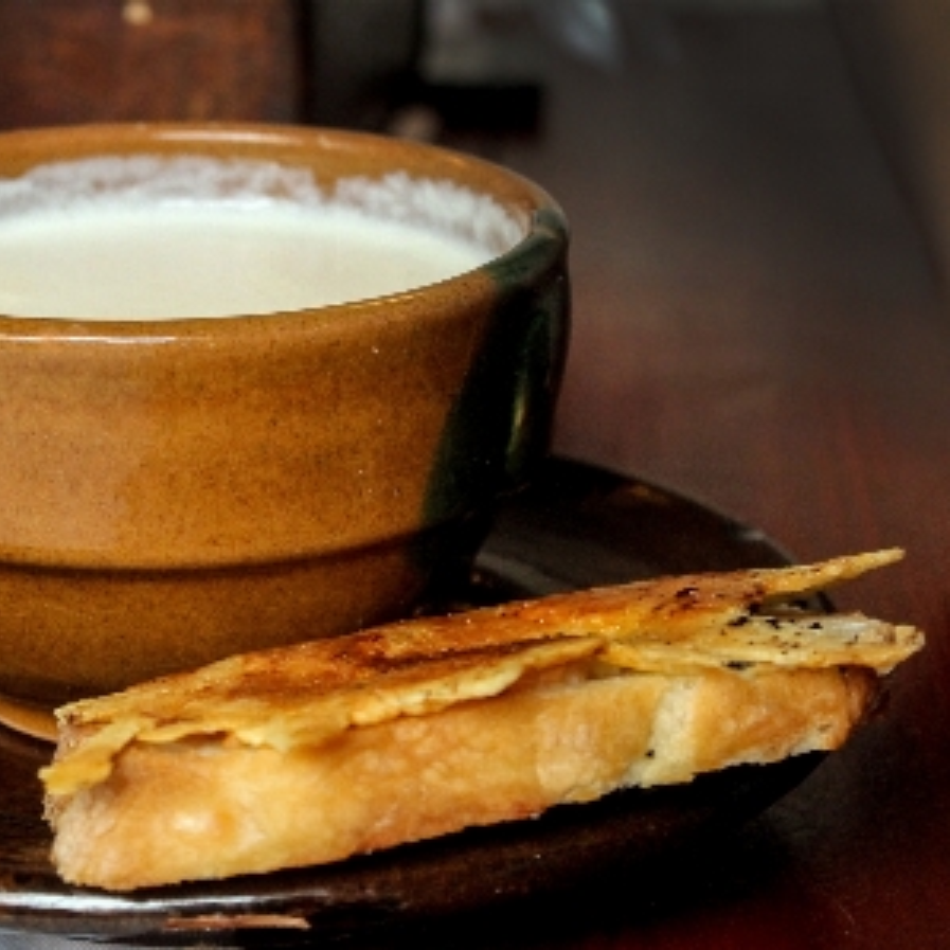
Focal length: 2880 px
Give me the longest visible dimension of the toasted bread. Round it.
Approximately 11 centimetres
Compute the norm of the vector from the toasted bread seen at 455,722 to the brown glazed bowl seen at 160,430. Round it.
Approximately 6 centimetres
